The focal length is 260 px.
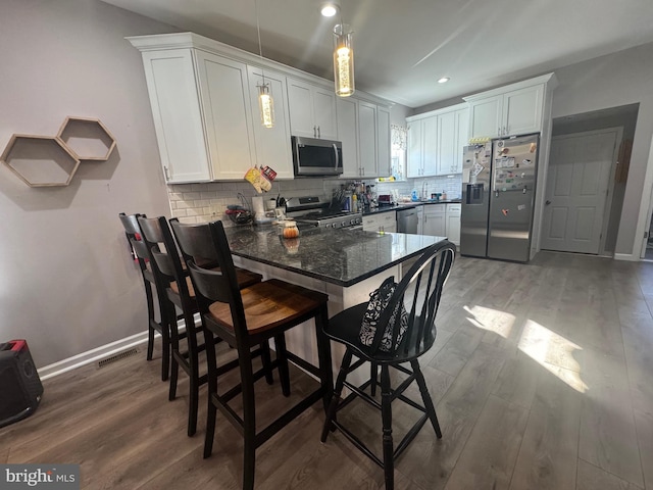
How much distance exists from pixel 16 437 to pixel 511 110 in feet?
19.1

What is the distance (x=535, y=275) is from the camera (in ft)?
11.4

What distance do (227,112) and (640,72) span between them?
16.4ft

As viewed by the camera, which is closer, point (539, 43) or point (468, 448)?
point (468, 448)

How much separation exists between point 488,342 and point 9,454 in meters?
3.05

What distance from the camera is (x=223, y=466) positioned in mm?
1262

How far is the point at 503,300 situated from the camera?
9.19 feet

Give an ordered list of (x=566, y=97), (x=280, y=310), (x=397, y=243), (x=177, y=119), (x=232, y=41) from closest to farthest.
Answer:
(x=280, y=310)
(x=397, y=243)
(x=177, y=119)
(x=232, y=41)
(x=566, y=97)

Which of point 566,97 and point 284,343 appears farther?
point 566,97

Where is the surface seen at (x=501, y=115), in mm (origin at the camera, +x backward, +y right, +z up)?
(-3896, 2579, 1903)

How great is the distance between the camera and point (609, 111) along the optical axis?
3664mm

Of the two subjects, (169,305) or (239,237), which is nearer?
(169,305)

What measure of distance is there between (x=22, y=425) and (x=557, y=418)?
304cm

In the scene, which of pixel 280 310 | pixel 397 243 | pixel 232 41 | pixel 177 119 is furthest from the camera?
pixel 232 41

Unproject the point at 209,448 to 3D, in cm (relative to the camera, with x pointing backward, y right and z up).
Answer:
(-129, -57, -99)

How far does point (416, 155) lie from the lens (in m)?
5.19

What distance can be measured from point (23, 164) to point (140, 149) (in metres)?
0.70

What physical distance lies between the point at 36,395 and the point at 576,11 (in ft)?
17.2

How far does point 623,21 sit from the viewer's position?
267 centimetres

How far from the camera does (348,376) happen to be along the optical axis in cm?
154

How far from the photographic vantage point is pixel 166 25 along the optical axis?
2314 mm

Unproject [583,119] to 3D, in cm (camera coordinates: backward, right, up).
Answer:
(-407, 395, 192)

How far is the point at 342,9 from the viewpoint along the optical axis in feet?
7.33
